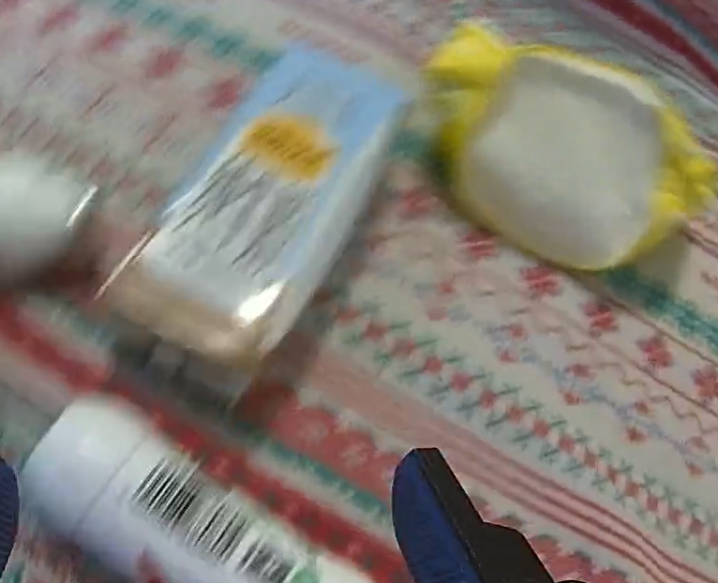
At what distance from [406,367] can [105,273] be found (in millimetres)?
102

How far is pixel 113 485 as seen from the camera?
15.2 cm

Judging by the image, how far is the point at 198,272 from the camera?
0.18m

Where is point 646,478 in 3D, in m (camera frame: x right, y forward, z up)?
(0.106, 0.232, -0.066)

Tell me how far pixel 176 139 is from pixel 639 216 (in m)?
0.17

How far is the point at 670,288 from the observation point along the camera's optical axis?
0.897 feet

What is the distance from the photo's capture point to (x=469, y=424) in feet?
0.73

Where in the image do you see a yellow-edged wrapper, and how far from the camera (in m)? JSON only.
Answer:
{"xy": [564, 157], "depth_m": 0.244}

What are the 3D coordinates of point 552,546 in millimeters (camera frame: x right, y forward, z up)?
(66, 212, -82)

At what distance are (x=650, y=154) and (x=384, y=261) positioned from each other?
0.11 metres

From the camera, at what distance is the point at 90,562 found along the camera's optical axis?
0.17m

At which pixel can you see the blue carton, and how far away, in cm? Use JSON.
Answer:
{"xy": [274, 195], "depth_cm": 20.1}

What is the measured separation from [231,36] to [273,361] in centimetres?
14.6

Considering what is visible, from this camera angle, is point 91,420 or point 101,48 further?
point 101,48

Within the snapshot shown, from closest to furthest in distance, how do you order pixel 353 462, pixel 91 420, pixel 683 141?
pixel 91 420 → pixel 353 462 → pixel 683 141

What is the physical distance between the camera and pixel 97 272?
21.4cm

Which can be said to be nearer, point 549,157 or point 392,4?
point 549,157

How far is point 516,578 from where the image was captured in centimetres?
7.0

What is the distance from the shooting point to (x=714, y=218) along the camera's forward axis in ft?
0.98
